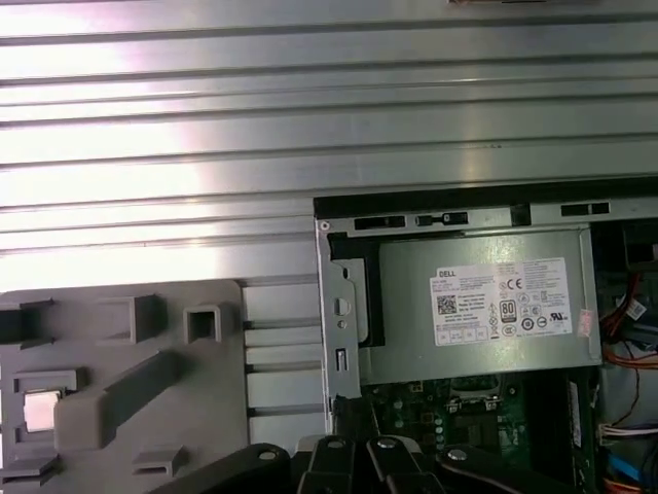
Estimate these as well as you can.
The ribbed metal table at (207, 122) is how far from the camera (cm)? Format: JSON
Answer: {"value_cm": 38.1}
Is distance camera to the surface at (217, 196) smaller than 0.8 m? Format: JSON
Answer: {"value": true}
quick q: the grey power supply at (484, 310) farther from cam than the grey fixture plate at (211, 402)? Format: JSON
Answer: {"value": false}
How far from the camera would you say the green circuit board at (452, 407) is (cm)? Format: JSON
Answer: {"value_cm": 35.7}
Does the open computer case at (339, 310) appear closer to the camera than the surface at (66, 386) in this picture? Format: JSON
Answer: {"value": true}
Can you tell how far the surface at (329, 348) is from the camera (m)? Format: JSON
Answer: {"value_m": 0.204}
